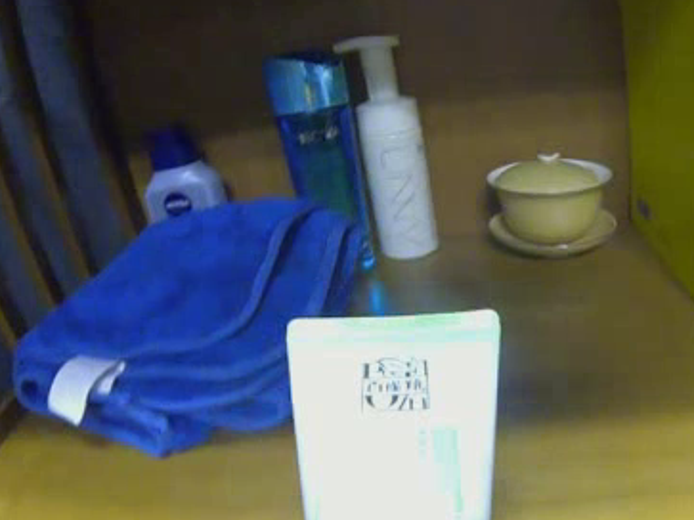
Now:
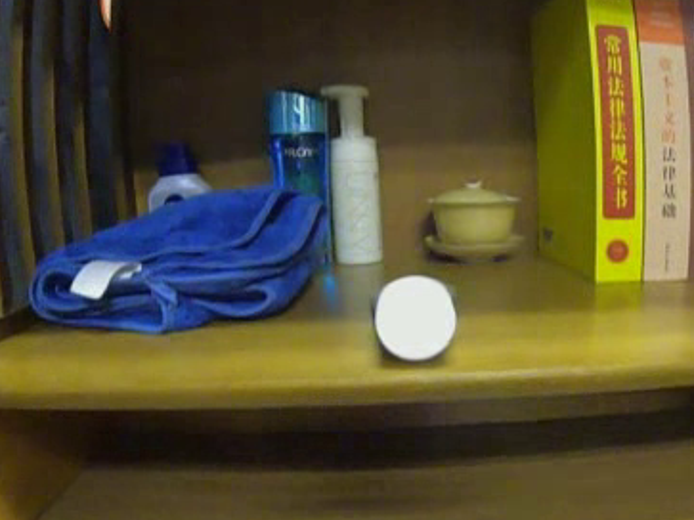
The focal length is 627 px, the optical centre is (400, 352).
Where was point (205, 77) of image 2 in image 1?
[187, 36]
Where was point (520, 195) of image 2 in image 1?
[610, 163]
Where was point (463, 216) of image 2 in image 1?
[534, 207]
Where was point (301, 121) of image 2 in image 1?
[313, 94]
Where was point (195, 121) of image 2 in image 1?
[184, 99]
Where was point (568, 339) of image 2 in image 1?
[669, 501]
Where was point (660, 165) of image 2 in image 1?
out of view
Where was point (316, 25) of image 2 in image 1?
out of view
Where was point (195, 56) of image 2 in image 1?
[170, 12]
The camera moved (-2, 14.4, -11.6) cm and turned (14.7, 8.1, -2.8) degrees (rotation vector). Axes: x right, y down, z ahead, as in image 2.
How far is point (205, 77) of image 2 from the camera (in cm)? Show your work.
Same point in image 1: (187, 36)
Lens distortion: too large to triangulate
Depth: about 58.1 cm
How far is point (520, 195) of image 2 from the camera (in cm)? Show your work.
Same point in image 1: (610, 163)
Lens distortion: too large to triangulate
Depth: about 63.4 cm
